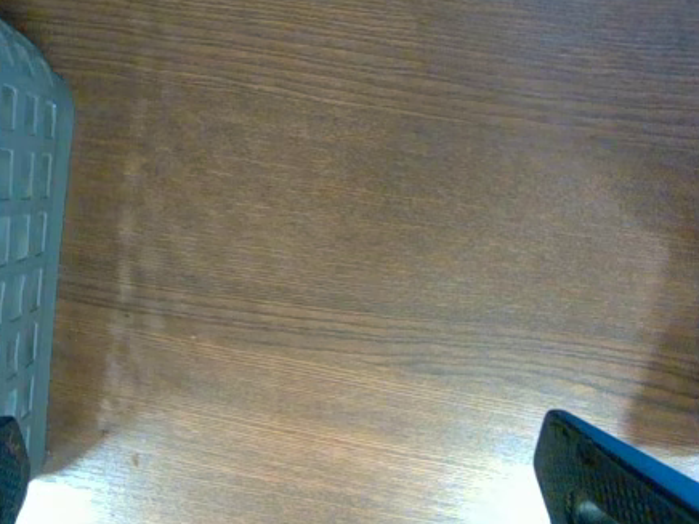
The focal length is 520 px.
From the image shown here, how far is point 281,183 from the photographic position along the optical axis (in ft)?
1.161

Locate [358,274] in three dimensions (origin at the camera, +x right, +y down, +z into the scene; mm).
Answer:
(5, 9, 361)

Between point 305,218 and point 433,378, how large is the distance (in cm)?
14.1

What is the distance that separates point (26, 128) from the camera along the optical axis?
0.904ft

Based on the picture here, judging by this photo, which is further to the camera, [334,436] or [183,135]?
[334,436]

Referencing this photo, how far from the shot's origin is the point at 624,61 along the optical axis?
34.3cm

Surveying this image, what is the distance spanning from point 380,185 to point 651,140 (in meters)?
0.170

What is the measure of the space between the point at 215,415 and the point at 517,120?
0.290 meters

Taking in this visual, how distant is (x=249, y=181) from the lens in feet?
1.162

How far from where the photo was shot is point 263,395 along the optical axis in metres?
0.372

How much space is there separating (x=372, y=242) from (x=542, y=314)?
122 mm

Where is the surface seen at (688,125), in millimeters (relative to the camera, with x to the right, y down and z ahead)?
(209, -85, 347)

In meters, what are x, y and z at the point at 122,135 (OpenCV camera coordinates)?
(-0.160, -0.090, 0.351)

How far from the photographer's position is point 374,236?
358 millimetres

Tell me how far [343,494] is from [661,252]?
0.268 m

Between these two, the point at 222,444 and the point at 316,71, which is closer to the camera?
the point at 316,71

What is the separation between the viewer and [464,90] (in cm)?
34.6

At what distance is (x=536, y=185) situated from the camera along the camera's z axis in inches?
13.88

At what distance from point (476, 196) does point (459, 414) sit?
14.9 cm

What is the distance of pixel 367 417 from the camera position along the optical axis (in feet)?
1.221

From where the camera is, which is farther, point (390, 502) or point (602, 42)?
point (390, 502)
